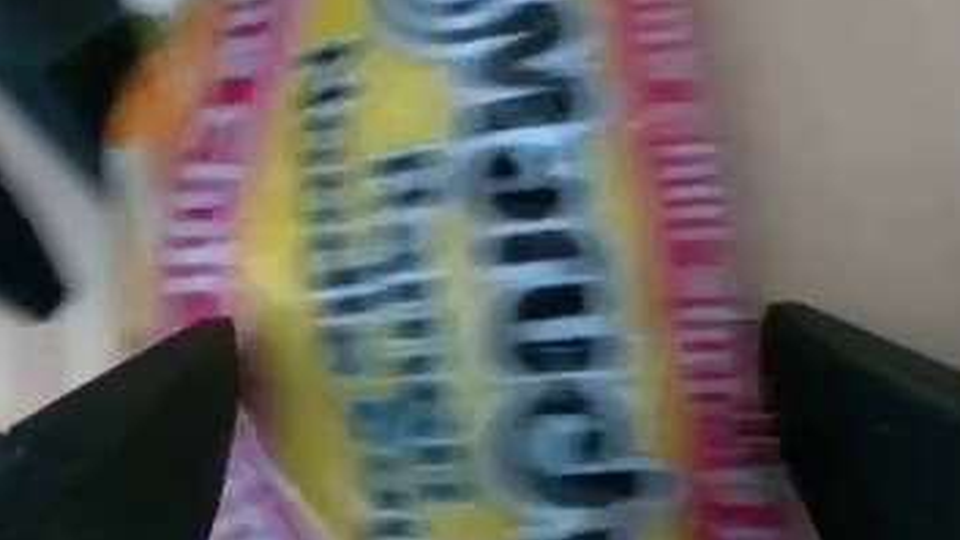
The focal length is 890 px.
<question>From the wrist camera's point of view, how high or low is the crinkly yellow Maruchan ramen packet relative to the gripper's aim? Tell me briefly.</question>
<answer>Target offset 3.0 cm up.</answer>
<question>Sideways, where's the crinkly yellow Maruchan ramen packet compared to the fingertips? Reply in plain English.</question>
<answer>1.3 cm to the left to line up with the crinkly yellow Maruchan ramen packet.</answer>
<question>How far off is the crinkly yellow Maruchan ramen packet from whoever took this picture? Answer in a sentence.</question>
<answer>It's roughly 9.7 cm from the lens.</answer>
